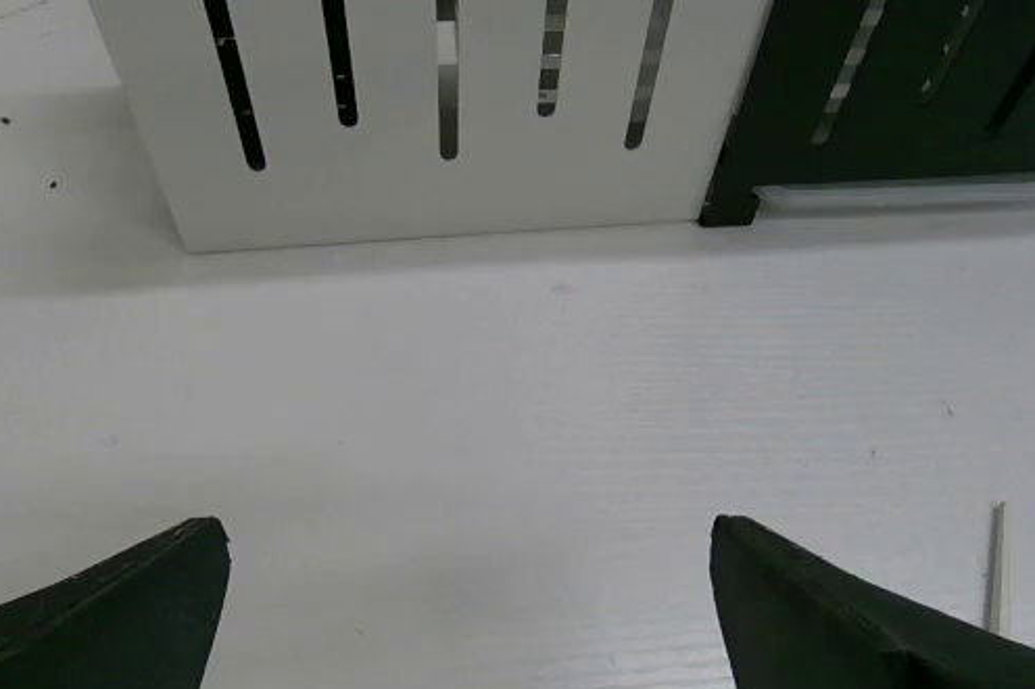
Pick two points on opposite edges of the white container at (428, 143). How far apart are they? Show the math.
Real size ≈ 18.5 cm
Edges: (126, 92), (735, 92)
Size in pixels = 735 - 126 = 609 px
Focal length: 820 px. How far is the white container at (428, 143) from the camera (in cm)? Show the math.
Depth = focal length * real size / size in pixels = 820 * 18.5 / 609 = 24.9 cm
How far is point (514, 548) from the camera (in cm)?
22.9
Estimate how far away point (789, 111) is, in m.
0.265
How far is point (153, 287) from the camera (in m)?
0.275
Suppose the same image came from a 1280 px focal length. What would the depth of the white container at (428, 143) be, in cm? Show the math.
Depth = focal length * real size / size in pixels = 1280 * 18.5 / 609 = 38.9 cm
